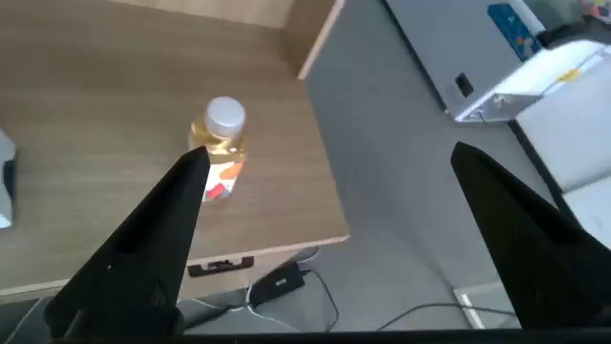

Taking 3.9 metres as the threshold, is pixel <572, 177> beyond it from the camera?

No

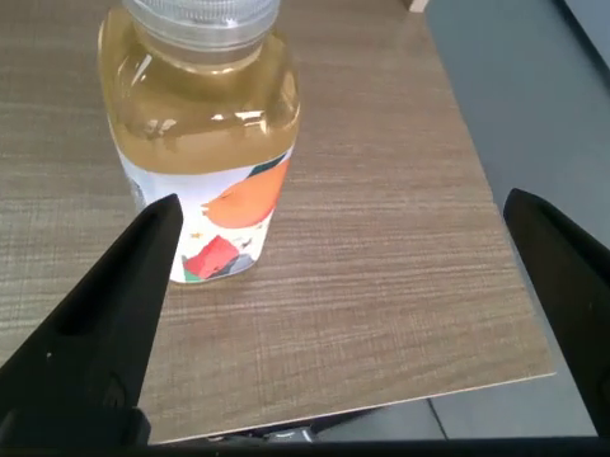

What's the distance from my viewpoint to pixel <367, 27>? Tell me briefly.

Looks like 0.37 metres.

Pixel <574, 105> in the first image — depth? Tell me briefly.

Approximately 1.99 metres.

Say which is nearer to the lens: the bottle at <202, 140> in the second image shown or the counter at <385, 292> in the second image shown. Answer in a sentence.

Pretty sure it's the bottle.

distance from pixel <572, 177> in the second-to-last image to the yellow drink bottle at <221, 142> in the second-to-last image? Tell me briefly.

Estimated: 2.52 metres.

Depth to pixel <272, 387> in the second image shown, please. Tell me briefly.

Maybe 0.22 metres.

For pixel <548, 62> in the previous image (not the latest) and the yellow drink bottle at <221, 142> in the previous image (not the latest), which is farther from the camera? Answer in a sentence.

Pixel <548, 62> in the previous image (not the latest) is deeper.

